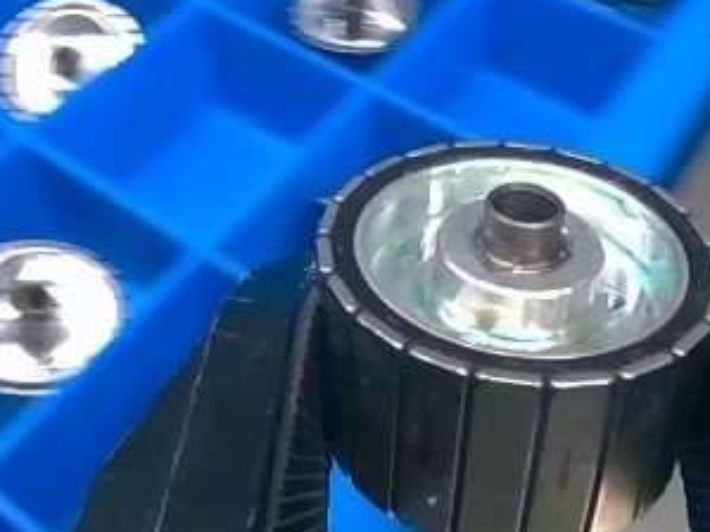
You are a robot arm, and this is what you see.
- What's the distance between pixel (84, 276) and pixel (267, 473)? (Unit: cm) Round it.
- 15 cm
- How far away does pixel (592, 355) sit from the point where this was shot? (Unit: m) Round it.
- 0.07 m
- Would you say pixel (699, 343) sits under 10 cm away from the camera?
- Yes
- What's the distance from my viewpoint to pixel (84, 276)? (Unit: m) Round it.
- 0.21 m
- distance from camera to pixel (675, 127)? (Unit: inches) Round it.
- 8 in
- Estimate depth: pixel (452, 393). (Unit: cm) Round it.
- 7 cm
